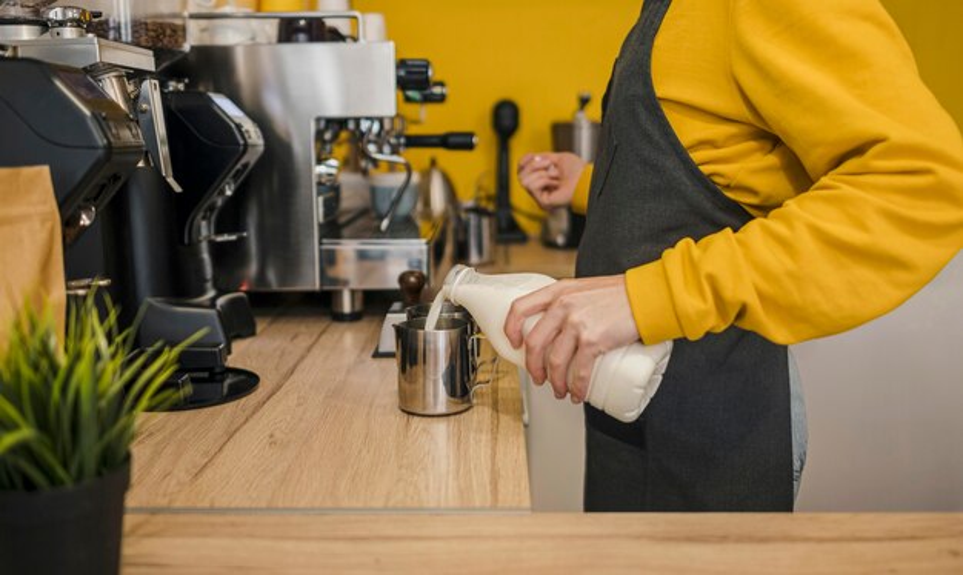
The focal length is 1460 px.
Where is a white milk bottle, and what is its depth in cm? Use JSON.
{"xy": [611, 368], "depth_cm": 134.8}
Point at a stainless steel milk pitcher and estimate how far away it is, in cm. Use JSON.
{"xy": [436, 366], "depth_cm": 157.9}
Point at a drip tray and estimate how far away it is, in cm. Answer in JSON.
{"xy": [211, 388], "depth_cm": 166.3}
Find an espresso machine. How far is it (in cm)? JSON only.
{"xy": [308, 166], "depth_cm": 206.9}
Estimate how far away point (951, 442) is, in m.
1.984
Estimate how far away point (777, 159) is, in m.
1.454
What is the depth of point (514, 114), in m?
3.015
